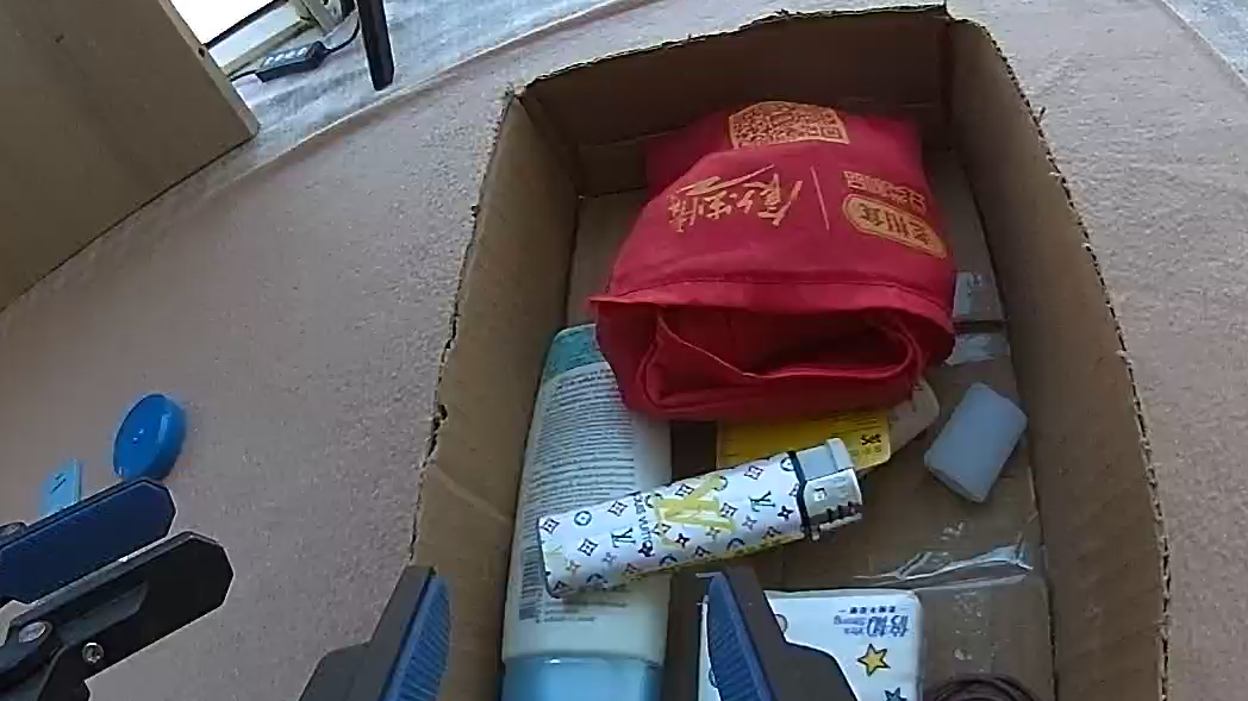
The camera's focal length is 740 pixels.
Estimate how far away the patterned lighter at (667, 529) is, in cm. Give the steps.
Actual size ≈ 8.2 cm
Opposite edges: (540, 564), (858, 479)
Apparent size = √((858 − 540)² + (564 − 479)²) = 329 px
Depth = focal length × actual size / apparent size = 740 × 8.2 / 329 = 18.4 cm
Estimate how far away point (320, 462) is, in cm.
29.3
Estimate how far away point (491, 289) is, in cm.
22.7
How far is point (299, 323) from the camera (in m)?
0.339
